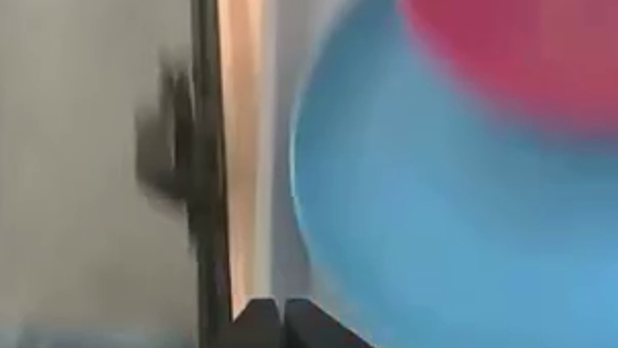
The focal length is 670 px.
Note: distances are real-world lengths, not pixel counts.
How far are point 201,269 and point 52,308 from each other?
4.343 feet

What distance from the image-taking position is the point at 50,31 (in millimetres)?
2008

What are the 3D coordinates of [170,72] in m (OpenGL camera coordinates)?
(-0.083, 0.060, -0.394)

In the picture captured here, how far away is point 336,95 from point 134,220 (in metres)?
1.276

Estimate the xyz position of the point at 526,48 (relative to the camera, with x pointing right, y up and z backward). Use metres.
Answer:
(0.092, 0.053, -0.304)

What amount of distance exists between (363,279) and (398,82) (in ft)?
0.339

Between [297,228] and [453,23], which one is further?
[297,228]

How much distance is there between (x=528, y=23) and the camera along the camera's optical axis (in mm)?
307

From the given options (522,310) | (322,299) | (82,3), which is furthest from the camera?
(82,3)

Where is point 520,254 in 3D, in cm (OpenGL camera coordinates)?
(8.7, -3.4, -29.0)

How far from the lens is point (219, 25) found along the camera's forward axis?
17.22 inches

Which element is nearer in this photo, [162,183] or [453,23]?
[453,23]

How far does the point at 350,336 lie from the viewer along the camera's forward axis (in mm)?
91

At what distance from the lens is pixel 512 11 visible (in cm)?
30.6

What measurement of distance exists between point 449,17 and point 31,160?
5.656ft

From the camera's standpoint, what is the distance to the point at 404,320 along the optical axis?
0.964 feet

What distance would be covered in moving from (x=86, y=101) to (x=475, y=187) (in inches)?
64.87

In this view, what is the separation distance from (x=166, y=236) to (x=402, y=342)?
1241 mm

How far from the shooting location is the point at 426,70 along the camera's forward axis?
13.61 inches

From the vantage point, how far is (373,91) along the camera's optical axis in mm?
347

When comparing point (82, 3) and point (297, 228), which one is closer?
point (297, 228)

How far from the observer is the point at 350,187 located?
33.0cm

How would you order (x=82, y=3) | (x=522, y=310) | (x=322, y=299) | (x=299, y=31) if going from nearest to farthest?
(x=522, y=310)
(x=322, y=299)
(x=299, y=31)
(x=82, y=3)
